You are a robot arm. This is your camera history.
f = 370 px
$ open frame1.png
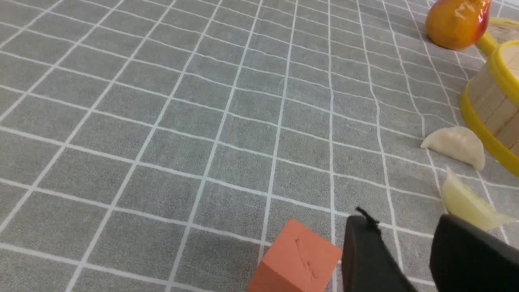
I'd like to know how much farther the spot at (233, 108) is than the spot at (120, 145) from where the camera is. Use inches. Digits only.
2.5
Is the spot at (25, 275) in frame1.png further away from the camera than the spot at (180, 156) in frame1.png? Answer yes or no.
No
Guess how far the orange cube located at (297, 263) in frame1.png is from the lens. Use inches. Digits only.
7.6
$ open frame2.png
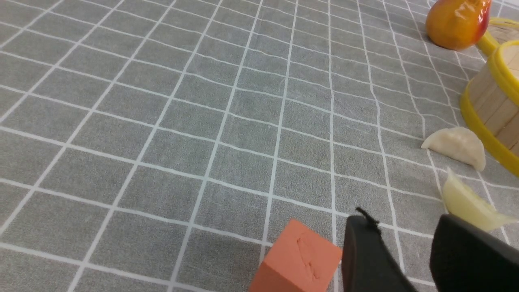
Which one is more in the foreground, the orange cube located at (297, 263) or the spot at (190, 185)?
orange cube located at (297, 263)
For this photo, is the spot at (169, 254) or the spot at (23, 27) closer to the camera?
spot at (169, 254)
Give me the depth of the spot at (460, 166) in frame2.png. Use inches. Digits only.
13.7
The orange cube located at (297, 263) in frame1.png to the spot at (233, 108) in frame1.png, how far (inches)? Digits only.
6.6
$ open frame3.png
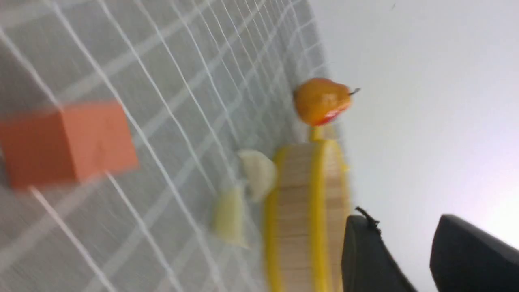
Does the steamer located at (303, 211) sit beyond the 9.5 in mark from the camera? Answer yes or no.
Yes
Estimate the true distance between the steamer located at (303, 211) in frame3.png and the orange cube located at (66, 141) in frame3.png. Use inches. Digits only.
11.1
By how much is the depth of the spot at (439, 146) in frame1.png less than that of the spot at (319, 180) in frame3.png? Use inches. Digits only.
2.1
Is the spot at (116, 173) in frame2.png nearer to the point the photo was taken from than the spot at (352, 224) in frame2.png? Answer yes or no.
No
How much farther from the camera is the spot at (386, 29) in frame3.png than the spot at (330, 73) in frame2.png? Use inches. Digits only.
12.9
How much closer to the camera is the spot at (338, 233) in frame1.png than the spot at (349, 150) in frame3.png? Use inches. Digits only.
24.0
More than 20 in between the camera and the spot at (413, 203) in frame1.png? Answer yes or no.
No
